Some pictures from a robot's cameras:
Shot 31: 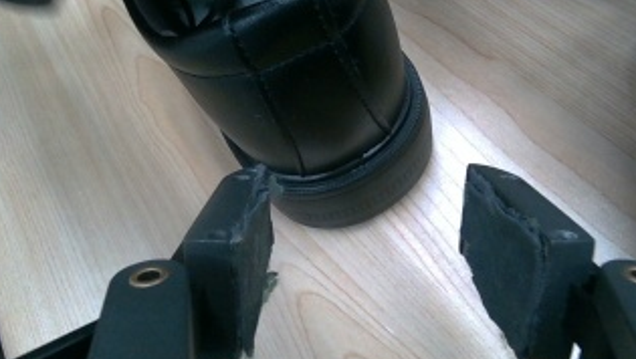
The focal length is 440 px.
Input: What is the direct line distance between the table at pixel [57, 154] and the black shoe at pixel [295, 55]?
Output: ~7.7 inches
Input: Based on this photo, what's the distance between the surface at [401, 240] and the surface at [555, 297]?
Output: ~4.5 inches
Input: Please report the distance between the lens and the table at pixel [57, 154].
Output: ~9.7 inches
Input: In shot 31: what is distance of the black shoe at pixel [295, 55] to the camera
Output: ~4.4 inches
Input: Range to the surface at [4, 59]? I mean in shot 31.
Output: ~11.6 inches
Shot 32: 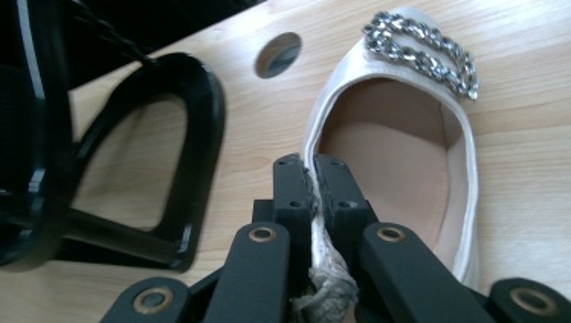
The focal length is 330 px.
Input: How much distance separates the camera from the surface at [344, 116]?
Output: ~6.6 inches
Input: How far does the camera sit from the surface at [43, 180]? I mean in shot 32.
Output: ~6.4 inches
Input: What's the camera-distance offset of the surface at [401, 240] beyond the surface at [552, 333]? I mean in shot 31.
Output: ~4.3 inches
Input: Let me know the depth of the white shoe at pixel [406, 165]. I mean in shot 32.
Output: ~6.7 inches
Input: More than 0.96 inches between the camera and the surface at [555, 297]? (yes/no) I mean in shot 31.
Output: Yes
